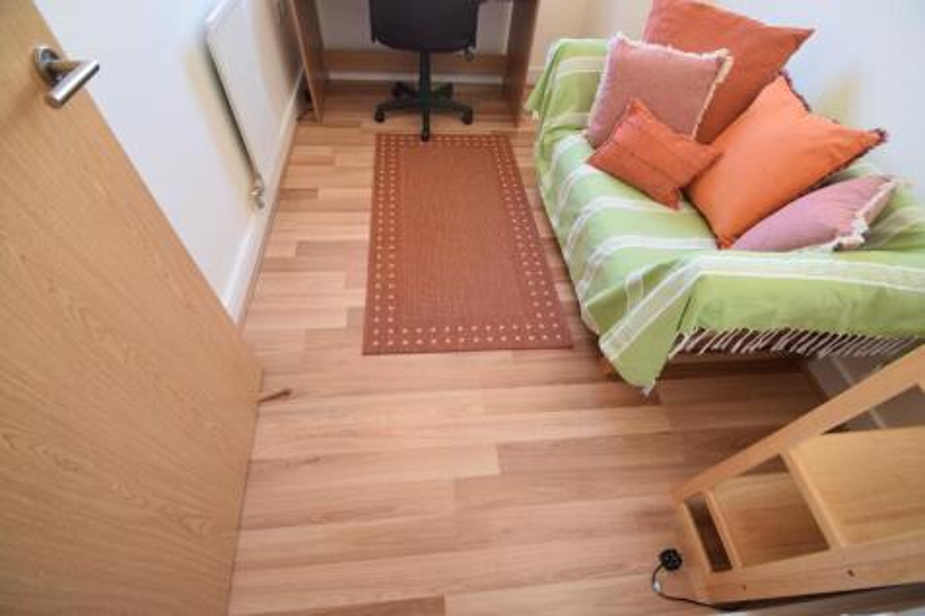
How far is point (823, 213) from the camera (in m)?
1.214
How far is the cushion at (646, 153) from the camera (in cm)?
151.1
